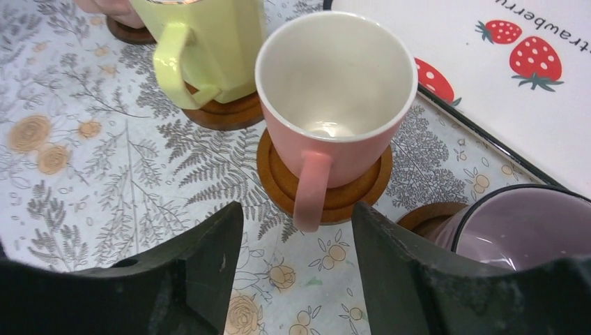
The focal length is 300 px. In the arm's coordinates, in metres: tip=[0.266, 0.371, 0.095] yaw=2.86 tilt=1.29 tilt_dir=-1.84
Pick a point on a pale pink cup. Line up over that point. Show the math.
Pale pink cup: at (335, 69)
Spot straight below the gripper: (296, 207)
Error right in the picture ~ 0.024 m
Error up in the picture ~ 0.096 m
Picture right, in the arm's axes = (cos(yaw), sin(yaw)) = (cos(2.86), sin(2.86)) = (-0.961, 0.278)
Picture up, in the arm's axes = (-sin(yaw), cos(yaw)) = (-0.278, -0.961)
Move = error right * picture right + error up * picture up = 0.024 * (-0.961, 0.278) + 0.096 * (-0.278, -0.961) = (-0.050, -0.086) m
Target = tip + move = (0.266, 0.371) + (-0.050, -0.086) = (0.216, 0.285) m
Distance to move = sqrt((-0.050)**2 + (-0.086)**2) = 0.099 m
Lined up already (within 0.02 m)? 0.099 >= 0.02, so no
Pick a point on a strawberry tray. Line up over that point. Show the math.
Strawberry tray: at (501, 50)
Spot straight below the gripper: (296, 207)
Error right in the picture ~ 0.194 m
Error up in the picture ~ 0.180 m
Picture right, in the arm's axes = (cos(yaw), sin(yaw)) = (cos(2.86), sin(2.86)) = (-0.961, 0.278)
Picture up, in the arm's axes = (-sin(yaw), cos(yaw)) = (-0.278, -0.961)
Move = error right * picture right + error up * picture up = 0.194 * (-0.961, 0.278) + 0.180 * (-0.278, -0.961) = (-0.236, -0.119) m
Target = tip + move = (0.266, 0.371) + (-0.236, -0.119) = (0.030, 0.252) m
Distance to move = sqrt((-0.236)**2 + (-0.119)**2) = 0.264 m
Lined up already (within 0.02 m)? 0.264 >= 0.02, so no
